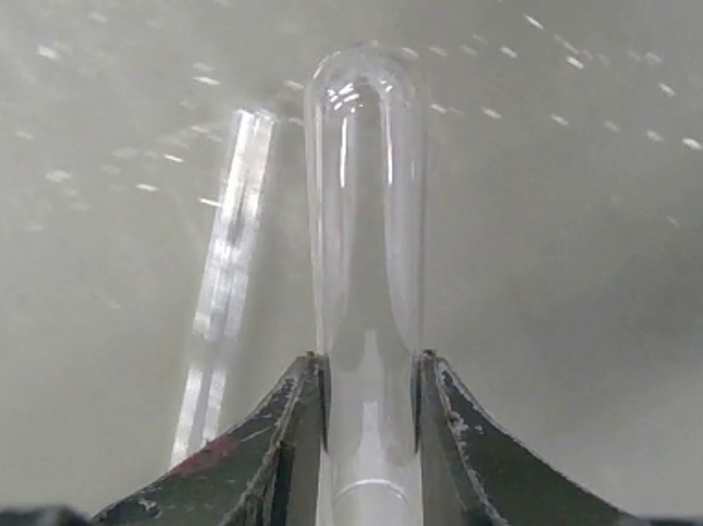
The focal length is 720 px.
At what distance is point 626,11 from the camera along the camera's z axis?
0.21 m

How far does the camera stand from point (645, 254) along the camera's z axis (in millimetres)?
220

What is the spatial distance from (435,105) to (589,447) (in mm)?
121

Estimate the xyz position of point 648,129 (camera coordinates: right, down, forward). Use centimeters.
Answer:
(9.1, -4.1, 21.6)

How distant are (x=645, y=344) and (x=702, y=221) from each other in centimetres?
4.2

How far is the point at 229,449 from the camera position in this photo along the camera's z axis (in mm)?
98

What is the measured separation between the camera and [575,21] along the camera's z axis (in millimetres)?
217

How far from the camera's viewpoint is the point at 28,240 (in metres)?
0.26

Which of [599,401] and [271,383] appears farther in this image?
[271,383]

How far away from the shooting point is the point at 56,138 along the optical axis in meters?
0.25

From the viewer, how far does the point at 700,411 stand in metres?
0.22

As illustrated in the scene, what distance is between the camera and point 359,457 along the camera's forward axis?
0.16m

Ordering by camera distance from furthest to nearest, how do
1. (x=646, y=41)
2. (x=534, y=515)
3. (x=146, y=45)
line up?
(x=146, y=45) > (x=646, y=41) > (x=534, y=515)

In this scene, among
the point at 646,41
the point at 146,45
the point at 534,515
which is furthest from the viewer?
the point at 146,45

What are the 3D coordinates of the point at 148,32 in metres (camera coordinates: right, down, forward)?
(-0.067, -0.076, 0.243)

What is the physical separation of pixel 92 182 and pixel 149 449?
9.5 centimetres

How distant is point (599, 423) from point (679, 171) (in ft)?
0.27

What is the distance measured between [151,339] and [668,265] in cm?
17.3

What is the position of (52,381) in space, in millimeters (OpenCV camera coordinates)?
(-107, 43, 263)

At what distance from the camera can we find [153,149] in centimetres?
24.7

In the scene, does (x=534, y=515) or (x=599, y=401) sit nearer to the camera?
(x=534, y=515)

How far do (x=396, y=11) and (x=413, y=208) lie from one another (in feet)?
0.20

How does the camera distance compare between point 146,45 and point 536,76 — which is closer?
point 536,76
